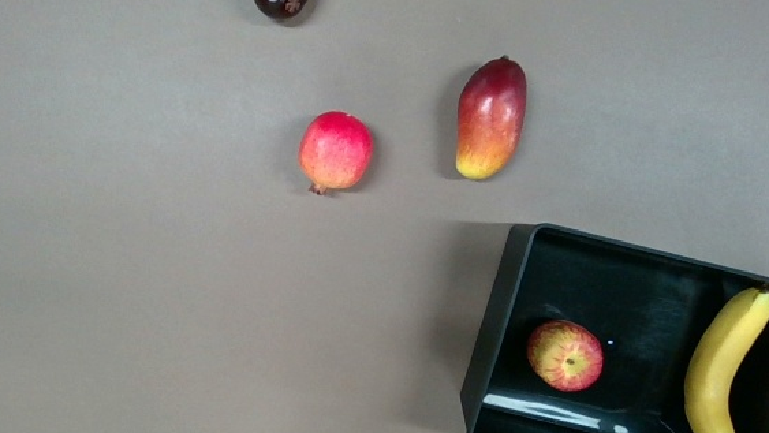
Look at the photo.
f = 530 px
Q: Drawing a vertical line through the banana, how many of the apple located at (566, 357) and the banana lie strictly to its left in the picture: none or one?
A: one
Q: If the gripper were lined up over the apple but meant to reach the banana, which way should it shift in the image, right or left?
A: right
